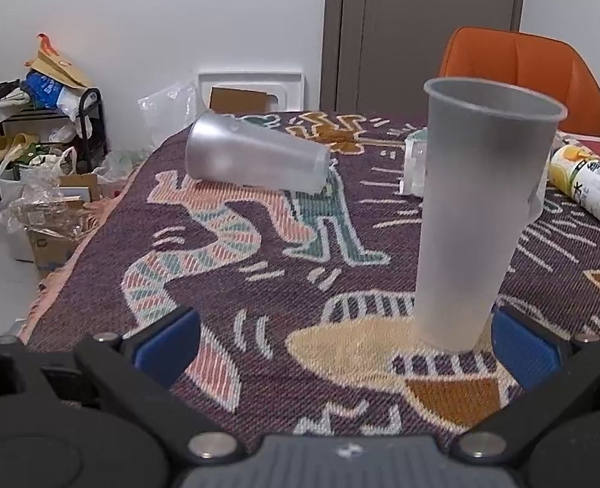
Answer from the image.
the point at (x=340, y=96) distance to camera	1.85 m
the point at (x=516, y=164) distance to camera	0.22 m
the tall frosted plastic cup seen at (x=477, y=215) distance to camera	0.24 m
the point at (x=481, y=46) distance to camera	0.91 m
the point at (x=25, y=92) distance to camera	1.62 m
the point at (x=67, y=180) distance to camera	1.34 m
